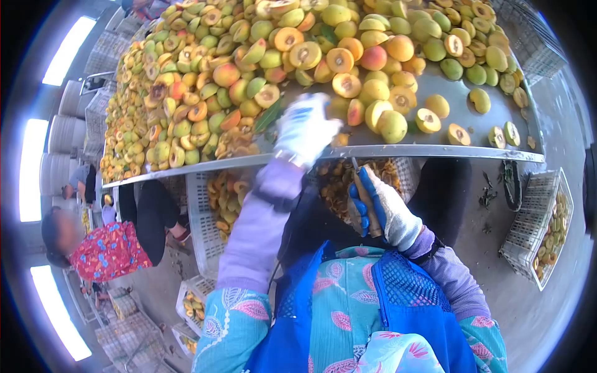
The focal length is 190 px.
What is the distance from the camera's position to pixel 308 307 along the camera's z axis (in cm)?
17.7

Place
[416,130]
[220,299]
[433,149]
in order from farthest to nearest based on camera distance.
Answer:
[416,130] → [433,149] → [220,299]

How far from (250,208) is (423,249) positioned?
274 millimetres

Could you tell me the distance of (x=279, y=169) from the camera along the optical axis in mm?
266

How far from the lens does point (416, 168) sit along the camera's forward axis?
1.498ft

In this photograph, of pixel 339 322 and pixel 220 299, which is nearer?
pixel 339 322

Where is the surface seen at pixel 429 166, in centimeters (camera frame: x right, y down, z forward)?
(30.8, -6.3, 40.9)

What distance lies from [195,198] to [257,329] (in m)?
0.682

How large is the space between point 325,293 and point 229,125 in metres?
0.430

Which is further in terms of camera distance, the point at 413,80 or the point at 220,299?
the point at 413,80

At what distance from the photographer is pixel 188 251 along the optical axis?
1.044 meters

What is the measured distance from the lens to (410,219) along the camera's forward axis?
0.255m

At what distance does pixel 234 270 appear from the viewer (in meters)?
0.255

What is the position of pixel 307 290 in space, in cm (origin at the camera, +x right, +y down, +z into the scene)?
(0.1, 11.1, 19.4)

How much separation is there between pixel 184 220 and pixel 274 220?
3.064ft

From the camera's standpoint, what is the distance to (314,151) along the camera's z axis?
0.285 metres

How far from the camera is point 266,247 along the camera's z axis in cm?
28.0

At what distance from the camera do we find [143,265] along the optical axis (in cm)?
68.8

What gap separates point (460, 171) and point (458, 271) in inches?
8.70

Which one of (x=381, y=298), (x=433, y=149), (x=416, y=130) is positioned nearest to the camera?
(x=381, y=298)

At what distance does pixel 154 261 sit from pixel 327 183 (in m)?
1.066

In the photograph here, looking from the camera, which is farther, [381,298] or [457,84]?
[457,84]

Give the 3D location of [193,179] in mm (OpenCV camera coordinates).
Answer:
(-482, -50, 709)
